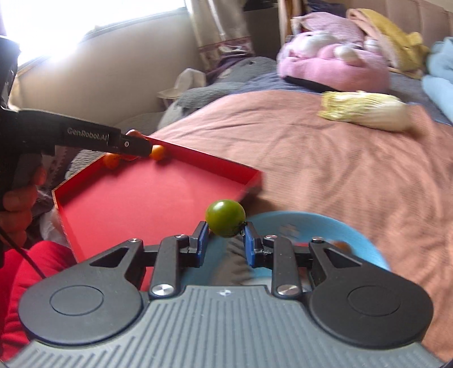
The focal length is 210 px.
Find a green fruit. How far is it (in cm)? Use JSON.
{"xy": [225, 216], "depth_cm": 14.0}
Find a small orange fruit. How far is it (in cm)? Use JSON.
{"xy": [158, 152], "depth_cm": 38.5}
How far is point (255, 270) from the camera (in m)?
0.210
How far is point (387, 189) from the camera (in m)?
0.243
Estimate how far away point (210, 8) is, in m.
1.192
